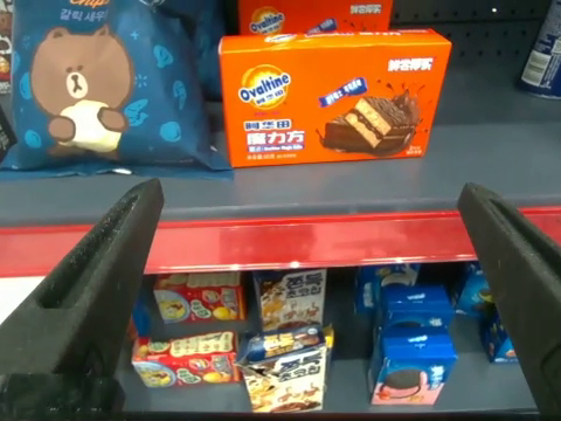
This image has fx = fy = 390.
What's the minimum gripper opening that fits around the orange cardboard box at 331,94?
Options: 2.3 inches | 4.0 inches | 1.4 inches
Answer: 4.0 inches
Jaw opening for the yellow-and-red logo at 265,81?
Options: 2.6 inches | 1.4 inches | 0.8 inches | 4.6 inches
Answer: 1.4 inches
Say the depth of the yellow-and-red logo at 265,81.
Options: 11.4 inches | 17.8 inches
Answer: 11.4 inches
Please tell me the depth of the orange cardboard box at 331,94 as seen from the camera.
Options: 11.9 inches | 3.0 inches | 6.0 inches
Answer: 11.9 inches
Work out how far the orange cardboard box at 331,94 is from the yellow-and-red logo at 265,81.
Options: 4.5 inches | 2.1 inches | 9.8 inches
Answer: 2.1 inches
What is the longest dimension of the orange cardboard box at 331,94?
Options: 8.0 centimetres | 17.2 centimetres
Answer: 17.2 centimetres
